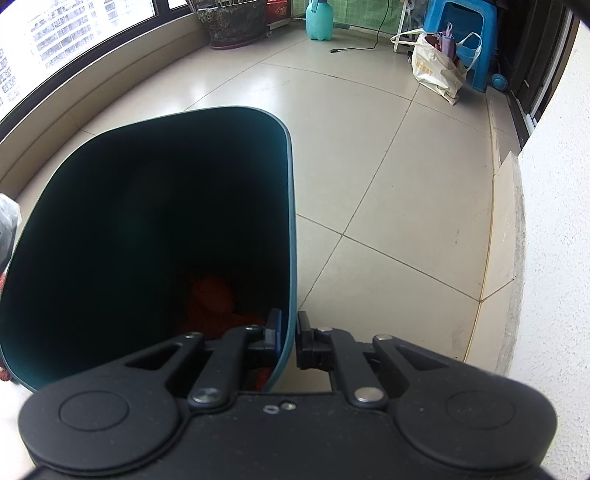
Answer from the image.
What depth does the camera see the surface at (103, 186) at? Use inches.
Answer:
8.2 in
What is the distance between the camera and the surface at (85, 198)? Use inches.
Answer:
7.7 in
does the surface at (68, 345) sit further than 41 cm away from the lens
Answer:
no
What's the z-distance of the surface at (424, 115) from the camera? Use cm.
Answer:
64.6 cm
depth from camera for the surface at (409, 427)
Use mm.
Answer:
44 mm
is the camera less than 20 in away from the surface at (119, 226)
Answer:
yes
